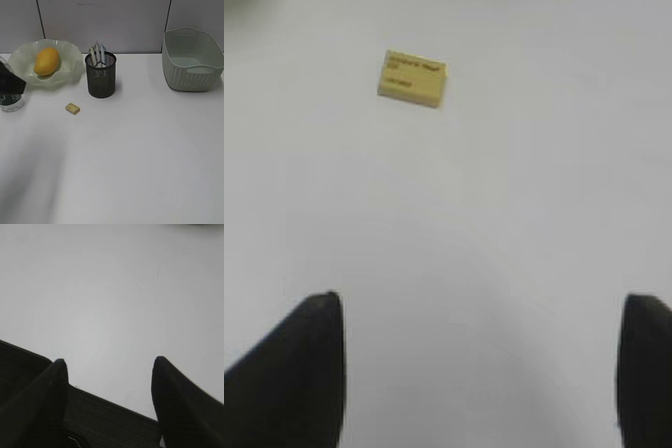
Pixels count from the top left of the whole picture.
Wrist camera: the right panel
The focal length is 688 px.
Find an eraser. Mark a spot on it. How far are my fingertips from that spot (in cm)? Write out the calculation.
Where the fingertips would meet: at (481, 361), depth ≈ 12.0 cm
Eraser: at (412, 79), depth ≈ 34.3 cm
Forward = object depth - fingertip depth = 34.3 - 12.0 = 22.3 cm
Right of the fingertips ≈ -2.9 cm
Down from the fingertips ≈ -7.4 cm
Total distance = √(forward² + right² + down²) = √(22.3² + (-2.9)² + (-7.4)²) = 23.7 cm
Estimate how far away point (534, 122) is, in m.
0.356
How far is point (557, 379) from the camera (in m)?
0.307
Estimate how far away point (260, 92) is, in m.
0.340
